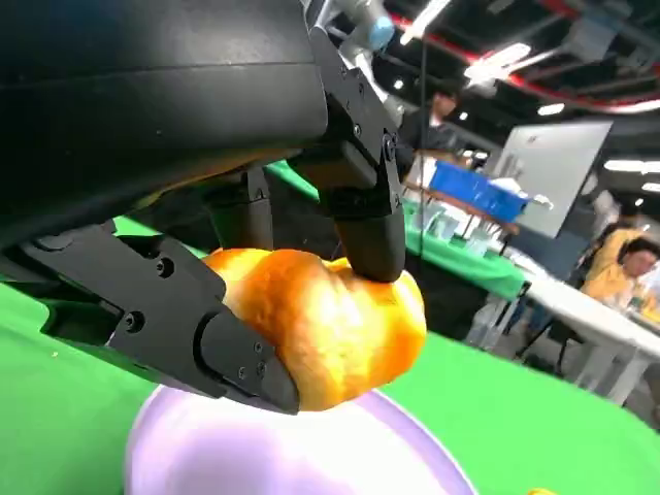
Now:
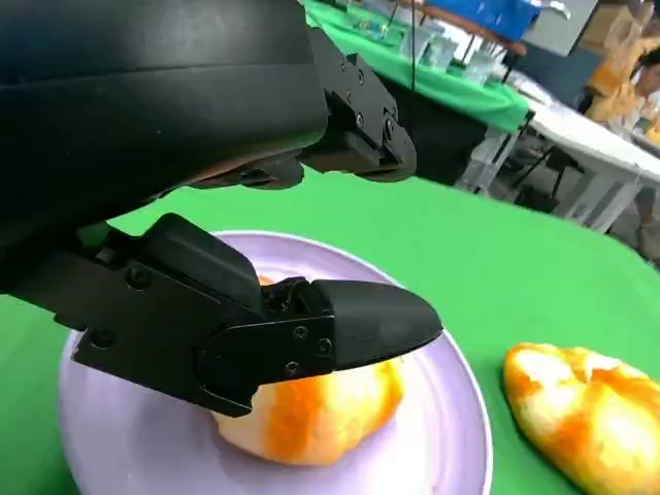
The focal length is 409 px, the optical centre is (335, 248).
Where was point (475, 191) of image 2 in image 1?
[481, 350]
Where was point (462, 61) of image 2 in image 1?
[463, 235]
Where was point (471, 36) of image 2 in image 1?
[470, 216]
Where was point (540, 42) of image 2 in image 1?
[531, 225]
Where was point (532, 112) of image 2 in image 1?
[529, 283]
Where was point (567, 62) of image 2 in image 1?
[556, 243]
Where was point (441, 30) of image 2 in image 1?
[444, 209]
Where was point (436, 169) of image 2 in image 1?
[442, 327]
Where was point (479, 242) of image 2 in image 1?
[485, 394]
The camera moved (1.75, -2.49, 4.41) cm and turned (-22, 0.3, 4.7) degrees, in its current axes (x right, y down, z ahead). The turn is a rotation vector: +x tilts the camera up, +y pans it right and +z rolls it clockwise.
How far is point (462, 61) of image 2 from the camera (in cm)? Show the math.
In image 1: (463, 235)
Lens distortion: small
With the camera's turn undone = (463, 235) rotated by (22, -0.3, -4.7) degrees = (464, 56)
Disparity in y = 56 − 61 = -5 px, too small to triangulate
Depth by eye ≈ 89.0 cm
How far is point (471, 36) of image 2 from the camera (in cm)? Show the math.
In image 1: (470, 216)
Lens distortion: small
With the camera's turn undone = (470, 216) rotated by (22, -0.3, -4.7) degrees = (473, 32)
Disparity in y = 32 − 36 = -4 px, too small to triangulate
Depth by eye ≈ 87.2 cm
